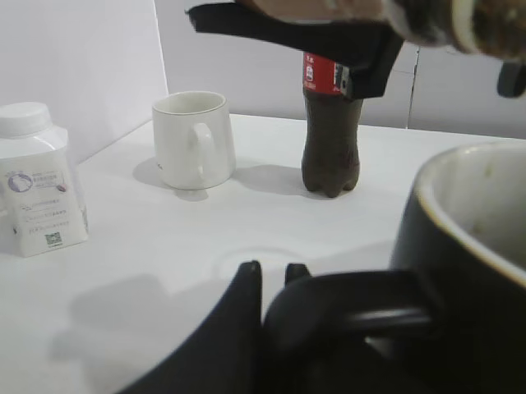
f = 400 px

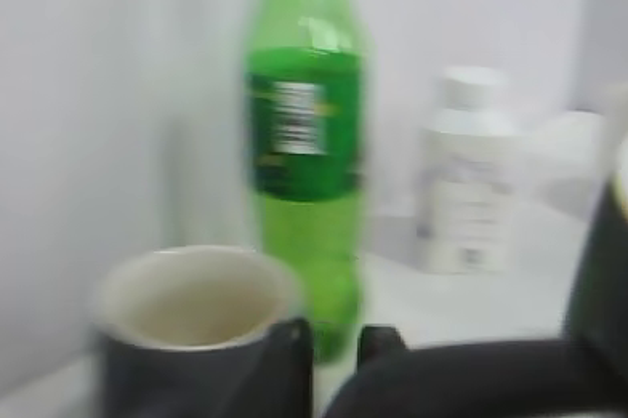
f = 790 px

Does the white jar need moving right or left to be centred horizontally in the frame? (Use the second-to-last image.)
right
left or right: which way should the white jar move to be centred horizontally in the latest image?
left
